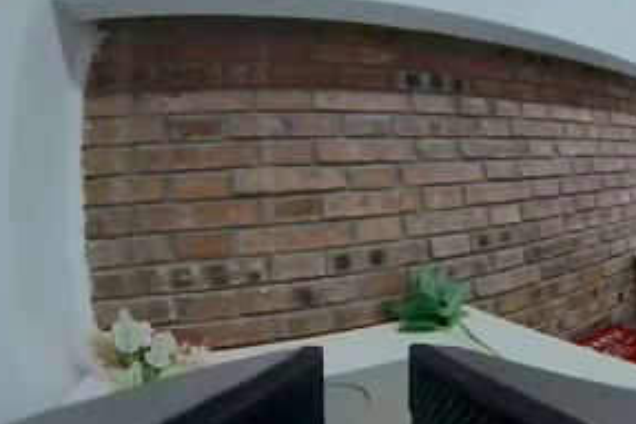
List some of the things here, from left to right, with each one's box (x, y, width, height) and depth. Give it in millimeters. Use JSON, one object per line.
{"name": "white flower bouquet", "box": [95, 313, 113, 78], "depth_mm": 415}
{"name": "green leafy plant", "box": [388, 269, 113, 86], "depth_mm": 637}

